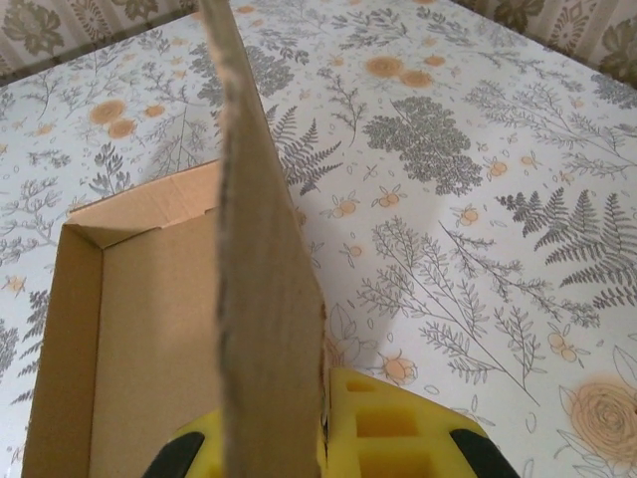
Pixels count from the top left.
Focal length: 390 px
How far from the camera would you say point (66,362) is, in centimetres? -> 23.0
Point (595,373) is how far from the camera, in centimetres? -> 22.7
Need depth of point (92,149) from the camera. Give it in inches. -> 15.2
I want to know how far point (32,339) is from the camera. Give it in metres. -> 0.273
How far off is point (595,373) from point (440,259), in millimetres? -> 114
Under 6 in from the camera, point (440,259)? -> no
